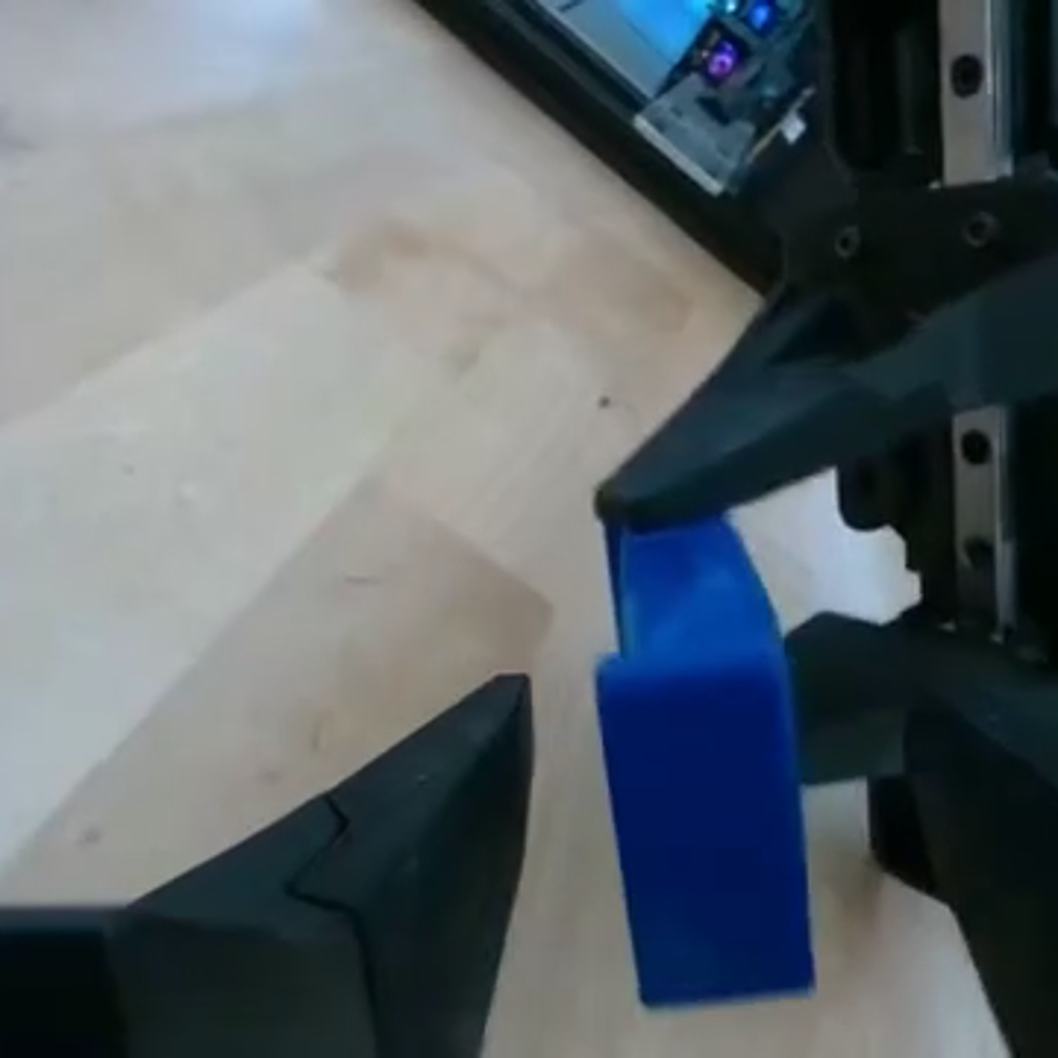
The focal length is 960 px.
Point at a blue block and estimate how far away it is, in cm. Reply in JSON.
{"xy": [695, 677], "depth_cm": 8.0}
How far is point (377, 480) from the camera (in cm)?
19.1
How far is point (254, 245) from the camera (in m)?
0.218
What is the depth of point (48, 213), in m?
0.183
